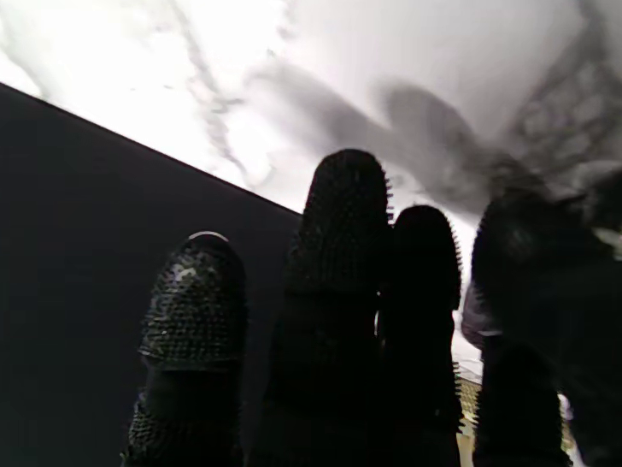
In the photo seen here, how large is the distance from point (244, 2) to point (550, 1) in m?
0.06

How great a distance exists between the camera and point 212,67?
121 millimetres

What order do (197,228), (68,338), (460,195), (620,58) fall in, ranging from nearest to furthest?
1. (620,58)
2. (460,195)
3. (68,338)
4. (197,228)

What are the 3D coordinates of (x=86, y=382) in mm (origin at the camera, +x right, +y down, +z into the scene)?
(-67, 46, 150)

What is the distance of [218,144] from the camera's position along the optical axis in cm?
15.5

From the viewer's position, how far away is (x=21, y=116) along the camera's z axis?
0.541 feet

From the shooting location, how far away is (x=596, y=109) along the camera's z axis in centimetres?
8.6

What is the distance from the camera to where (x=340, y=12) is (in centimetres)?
9.0

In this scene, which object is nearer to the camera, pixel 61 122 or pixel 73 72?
pixel 73 72

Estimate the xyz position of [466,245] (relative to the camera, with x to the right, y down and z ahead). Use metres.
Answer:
(0.055, 0.004, 0.158)

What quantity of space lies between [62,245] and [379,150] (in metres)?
0.10

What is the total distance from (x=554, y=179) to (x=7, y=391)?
161 millimetres

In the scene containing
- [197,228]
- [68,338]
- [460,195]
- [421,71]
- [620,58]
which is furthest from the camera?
[197,228]

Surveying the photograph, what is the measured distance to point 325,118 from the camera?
0.399 feet

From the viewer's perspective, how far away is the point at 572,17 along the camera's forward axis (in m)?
0.07

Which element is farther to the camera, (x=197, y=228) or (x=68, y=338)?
(x=197, y=228)

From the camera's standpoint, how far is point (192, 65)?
122mm

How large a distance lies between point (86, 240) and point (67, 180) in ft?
0.07

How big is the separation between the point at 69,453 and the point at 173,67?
11.3cm

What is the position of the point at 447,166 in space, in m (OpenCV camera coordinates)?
(0.036, -0.018, 0.121)

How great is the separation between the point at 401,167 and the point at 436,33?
0.157ft

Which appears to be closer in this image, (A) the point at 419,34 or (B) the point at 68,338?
(A) the point at 419,34

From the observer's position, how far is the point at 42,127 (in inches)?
6.52
